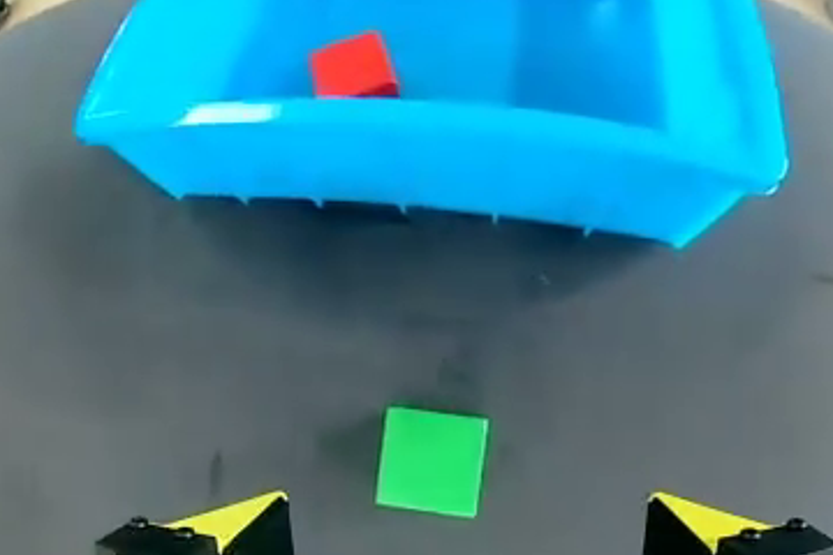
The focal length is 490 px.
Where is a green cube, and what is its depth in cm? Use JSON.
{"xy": [429, 461], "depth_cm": 13.9}
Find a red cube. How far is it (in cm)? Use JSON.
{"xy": [355, 63], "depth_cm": 15.8}
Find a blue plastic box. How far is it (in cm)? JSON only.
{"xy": [443, 165], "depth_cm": 14.0}
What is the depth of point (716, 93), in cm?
13.7
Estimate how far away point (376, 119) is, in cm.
11.1
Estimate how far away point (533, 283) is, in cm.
17.7
